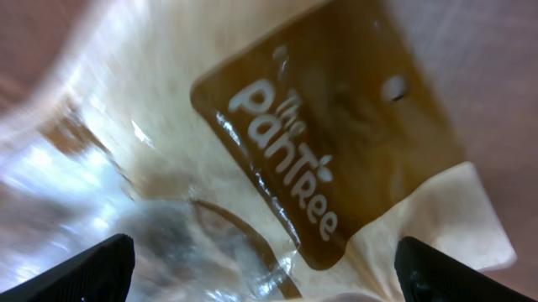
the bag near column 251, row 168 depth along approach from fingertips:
0.019 meters
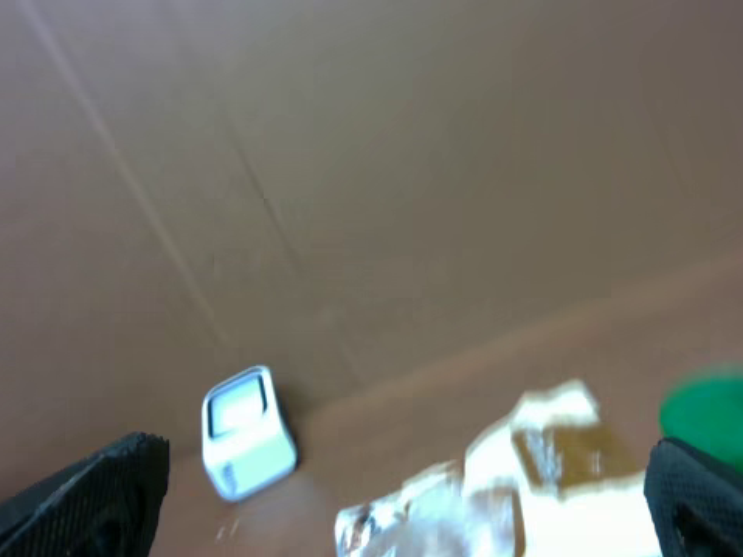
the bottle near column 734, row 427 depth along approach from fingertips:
0.119 meters
